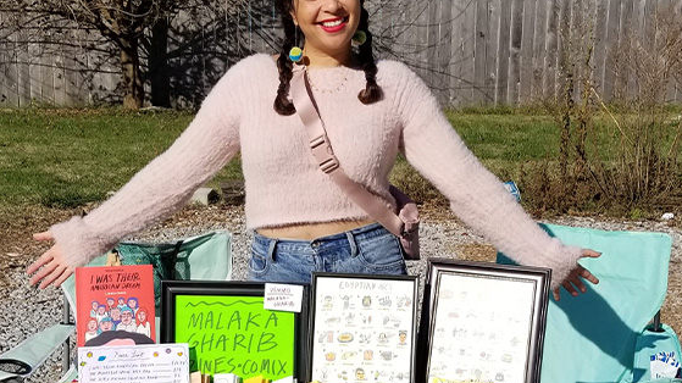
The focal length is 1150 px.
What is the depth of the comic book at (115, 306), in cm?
286.9
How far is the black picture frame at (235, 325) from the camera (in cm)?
291.2
